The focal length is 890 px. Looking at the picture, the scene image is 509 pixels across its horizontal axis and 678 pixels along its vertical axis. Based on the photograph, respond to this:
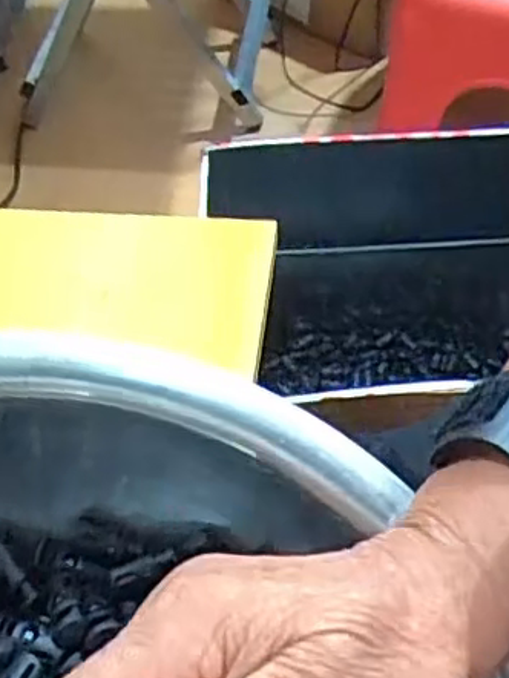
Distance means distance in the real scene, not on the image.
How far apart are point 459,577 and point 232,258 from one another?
1.040ft

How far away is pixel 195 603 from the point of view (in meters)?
0.229

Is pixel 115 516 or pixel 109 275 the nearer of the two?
pixel 115 516

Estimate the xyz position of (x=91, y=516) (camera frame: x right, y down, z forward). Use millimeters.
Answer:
(-61, 66, 339)

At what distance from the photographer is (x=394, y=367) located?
0.909 m

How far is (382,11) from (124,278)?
41.17 inches

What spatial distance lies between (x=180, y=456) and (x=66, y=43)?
3.563ft

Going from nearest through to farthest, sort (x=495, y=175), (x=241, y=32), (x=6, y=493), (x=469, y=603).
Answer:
(x=469, y=603) → (x=6, y=493) → (x=495, y=175) → (x=241, y=32)

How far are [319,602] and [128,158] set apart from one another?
46.53 inches

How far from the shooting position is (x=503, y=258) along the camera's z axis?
0.908m

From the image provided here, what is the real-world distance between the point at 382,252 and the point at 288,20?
680 millimetres

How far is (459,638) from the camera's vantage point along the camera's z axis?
0.231 metres

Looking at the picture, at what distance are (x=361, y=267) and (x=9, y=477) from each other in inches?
27.13

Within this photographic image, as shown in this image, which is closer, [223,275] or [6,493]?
[6,493]

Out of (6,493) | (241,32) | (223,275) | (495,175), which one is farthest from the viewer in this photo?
(241,32)

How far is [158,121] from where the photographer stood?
53.00 inches

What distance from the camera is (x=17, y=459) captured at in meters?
0.319

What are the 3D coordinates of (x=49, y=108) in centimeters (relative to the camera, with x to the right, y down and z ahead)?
(-29.9, -33.9, 129.8)

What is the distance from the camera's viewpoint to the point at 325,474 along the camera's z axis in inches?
12.35

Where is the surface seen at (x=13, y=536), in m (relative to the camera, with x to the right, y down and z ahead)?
(-0.090, 0.073, 0.339)

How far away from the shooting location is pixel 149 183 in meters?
1.303

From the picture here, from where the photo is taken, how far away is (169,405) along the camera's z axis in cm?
31.3
